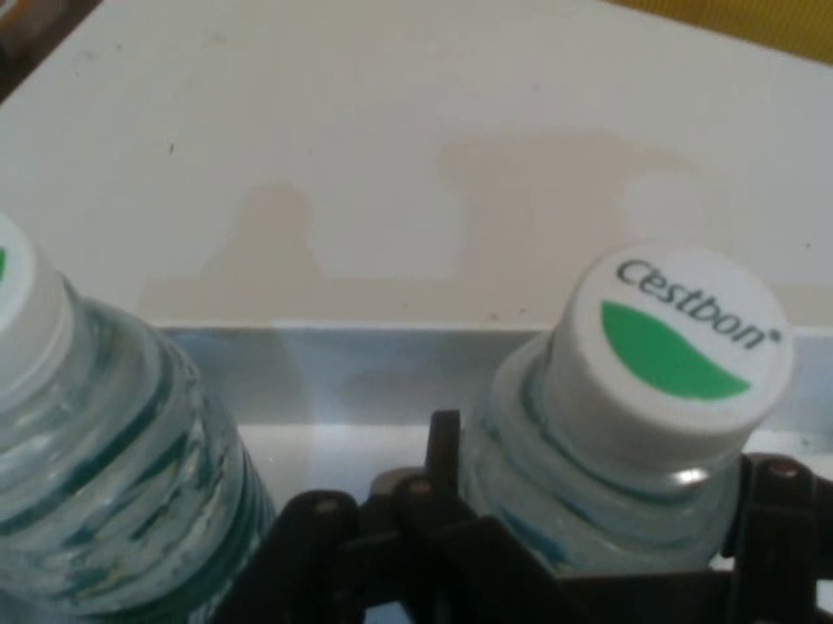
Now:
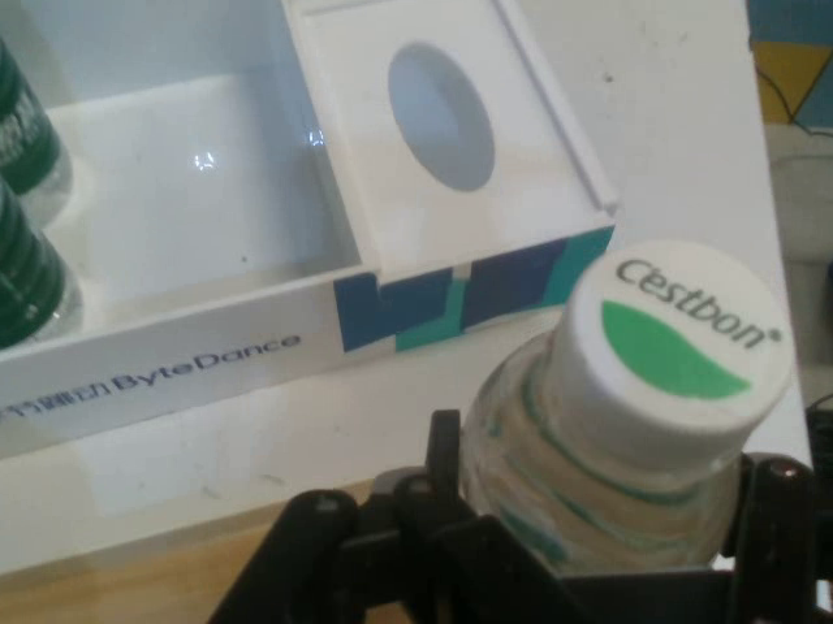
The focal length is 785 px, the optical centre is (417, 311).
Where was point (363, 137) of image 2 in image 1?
out of view
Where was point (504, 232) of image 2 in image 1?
out of view
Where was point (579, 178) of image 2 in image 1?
out of view
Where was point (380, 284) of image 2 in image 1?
out of view
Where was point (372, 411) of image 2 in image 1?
out of view
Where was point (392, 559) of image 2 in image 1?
moved
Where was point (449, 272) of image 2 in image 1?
out of view
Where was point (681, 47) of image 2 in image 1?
out of view
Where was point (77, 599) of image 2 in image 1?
out of view
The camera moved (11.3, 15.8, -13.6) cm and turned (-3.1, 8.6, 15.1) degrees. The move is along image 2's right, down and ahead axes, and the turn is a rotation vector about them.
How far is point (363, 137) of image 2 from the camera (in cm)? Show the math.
Same point in image 1: out of view, so can't triangulate
Estimated depth: about 34.0 cm
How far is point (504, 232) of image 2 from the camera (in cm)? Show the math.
Same point in image 1: out of view, so can't triangulate
Estimated depth: about 31.8 cm
